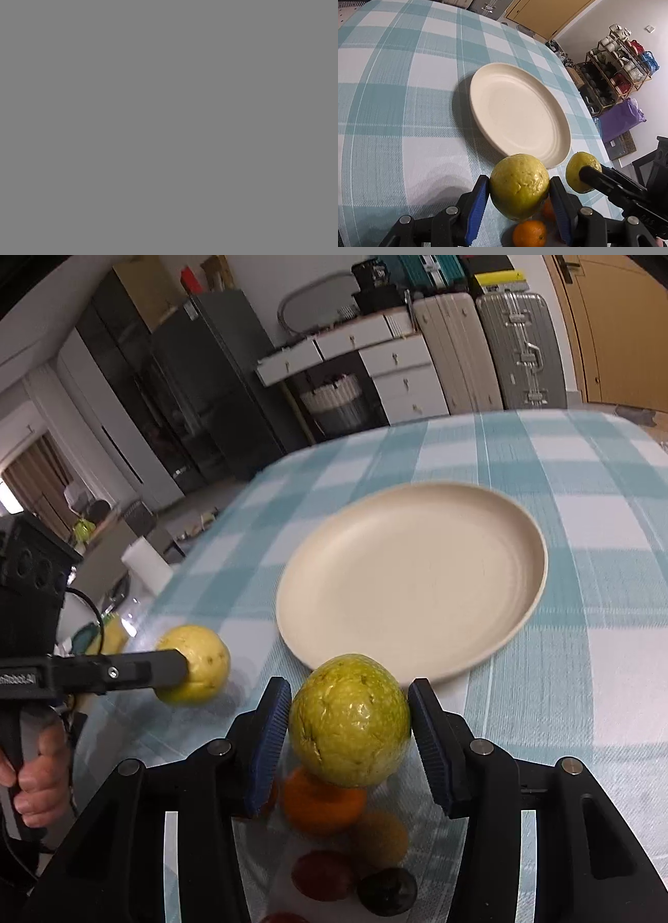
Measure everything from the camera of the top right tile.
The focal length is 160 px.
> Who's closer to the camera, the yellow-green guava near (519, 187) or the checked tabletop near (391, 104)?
yellow-green guava
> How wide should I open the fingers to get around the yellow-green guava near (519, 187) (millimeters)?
46
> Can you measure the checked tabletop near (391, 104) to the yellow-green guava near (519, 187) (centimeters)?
17.0
